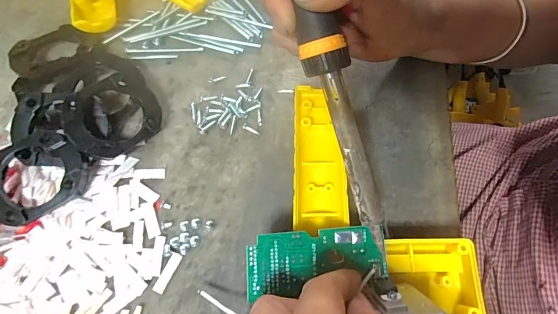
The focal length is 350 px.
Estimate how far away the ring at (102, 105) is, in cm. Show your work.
Edges: (69, 139), (155, 95)
Actual span ≈ 6.6 cm
Span in the image = √((155 - 69)² + (139 - 95)²) = 97 px
Distance from the camera = focal length × actual span / span in the image = 350 × 6.6 / 97 = 23.8 cm
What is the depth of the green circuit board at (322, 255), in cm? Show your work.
Edges: (247, 271), (382, 253)
Actual span ≈ 7.5 cm
Span in the image = √((382 - 247)² + (271 - 253)²) = 136 px
Distance from the camera = focal length × actual span / span in the image = 350 × 7.5 / 136 = 19.3 cm
